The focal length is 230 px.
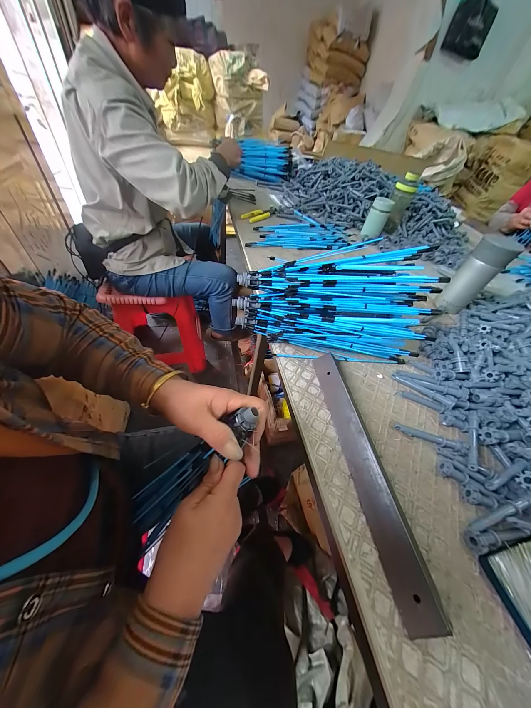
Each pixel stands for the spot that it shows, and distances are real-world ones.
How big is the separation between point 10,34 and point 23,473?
2.324m

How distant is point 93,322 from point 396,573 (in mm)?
441

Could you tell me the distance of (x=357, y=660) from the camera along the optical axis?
56.6cm

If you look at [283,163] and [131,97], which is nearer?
[131,97]

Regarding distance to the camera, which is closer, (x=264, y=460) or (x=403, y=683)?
(x=403, y=683)

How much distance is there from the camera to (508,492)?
0.293m

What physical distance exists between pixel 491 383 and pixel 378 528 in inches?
12.46

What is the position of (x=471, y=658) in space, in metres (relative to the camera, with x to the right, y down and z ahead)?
(0.183, 0.271, 0.206)

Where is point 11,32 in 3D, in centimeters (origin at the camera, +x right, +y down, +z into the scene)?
(-130.3, -164.9, 119.1)

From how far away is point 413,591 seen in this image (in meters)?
0.218

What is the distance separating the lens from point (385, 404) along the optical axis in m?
0.373

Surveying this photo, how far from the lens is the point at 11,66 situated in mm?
1330

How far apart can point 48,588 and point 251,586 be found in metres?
0.460

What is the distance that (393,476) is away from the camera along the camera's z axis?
0.301 meters

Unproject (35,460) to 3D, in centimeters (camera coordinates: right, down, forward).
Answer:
(-18.3, 8.5, 18.5)

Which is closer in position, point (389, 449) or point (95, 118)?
point (389, 449)

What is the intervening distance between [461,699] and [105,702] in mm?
273

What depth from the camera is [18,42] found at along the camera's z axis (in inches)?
48.22

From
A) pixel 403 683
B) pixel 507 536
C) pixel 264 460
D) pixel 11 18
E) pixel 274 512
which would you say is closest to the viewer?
pixel 403 683

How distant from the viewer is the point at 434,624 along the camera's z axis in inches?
7.93

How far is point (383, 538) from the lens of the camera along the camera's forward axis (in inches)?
9.78

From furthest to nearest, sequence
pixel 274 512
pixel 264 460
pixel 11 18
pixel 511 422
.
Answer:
pixel 11 18
pixel 264 460
pixel 274 512
pixel 511 422

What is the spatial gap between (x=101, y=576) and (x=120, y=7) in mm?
926
